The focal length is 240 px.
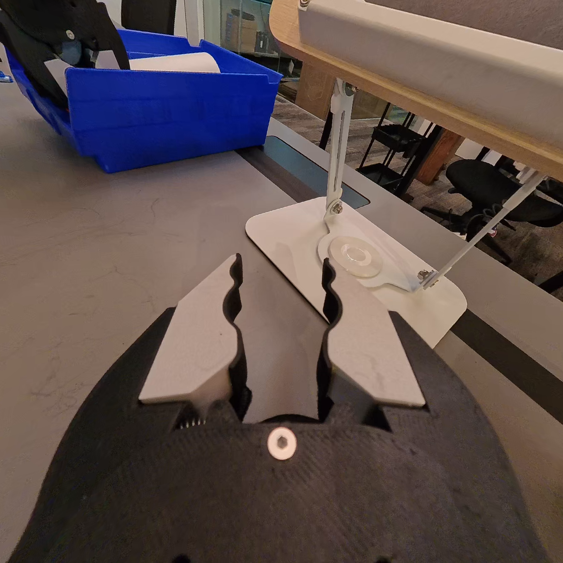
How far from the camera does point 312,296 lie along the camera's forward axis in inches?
8.75

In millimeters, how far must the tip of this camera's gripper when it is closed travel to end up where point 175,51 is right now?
502

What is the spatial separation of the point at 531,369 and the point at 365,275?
0.17 m

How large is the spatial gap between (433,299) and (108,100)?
1.284 feet

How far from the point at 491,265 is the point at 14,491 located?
1.566ft

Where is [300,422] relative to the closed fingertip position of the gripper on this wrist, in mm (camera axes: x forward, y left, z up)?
(4, -12, -108)

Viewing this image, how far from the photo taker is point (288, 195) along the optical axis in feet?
1.11

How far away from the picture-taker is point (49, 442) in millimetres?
127

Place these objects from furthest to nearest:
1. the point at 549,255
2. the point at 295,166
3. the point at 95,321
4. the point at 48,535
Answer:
the point at 549,255 → the point at 295,166 → the point at 95,321 → the point at 48,535

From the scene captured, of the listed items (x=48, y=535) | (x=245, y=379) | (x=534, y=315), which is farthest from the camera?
(x=534, y=315)

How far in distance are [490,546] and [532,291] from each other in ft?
1.27

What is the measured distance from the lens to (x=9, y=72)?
18.03 inches

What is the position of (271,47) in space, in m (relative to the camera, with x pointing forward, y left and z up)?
(4.089, 0.180, 4.049)

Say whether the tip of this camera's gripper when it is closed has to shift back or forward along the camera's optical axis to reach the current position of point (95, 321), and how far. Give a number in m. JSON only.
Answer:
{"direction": "forward", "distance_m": 0.021}

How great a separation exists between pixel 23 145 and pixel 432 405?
47.7 centimetres

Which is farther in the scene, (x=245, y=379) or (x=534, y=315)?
(x=534, y=315)

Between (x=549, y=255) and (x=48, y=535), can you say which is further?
(x=549, y=255)

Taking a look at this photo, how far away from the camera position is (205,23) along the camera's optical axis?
3721 mm

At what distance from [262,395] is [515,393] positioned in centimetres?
21.6

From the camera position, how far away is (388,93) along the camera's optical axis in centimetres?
14.1

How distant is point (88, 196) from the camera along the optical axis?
25.9cm

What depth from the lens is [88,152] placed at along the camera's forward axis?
0.854 feet

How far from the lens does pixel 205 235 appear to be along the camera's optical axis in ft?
0.83

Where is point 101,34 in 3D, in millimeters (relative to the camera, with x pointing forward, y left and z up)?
(235, 179, 245)

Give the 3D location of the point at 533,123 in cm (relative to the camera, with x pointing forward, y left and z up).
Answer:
(9.8, -10.5, 6.6)

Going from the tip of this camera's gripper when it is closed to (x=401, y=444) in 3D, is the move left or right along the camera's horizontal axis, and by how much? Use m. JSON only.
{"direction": "right", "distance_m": 0.025}

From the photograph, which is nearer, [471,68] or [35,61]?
[471,68]
